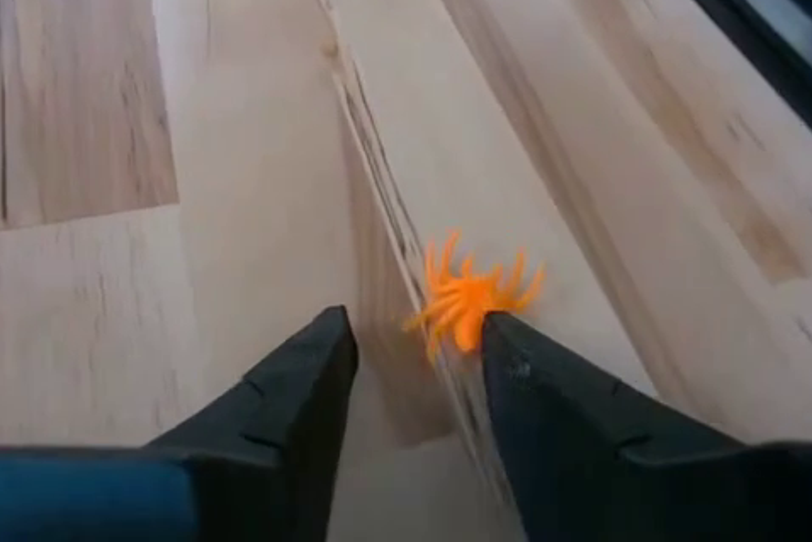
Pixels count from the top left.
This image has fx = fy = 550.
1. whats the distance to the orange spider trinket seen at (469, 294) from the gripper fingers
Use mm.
17 mm
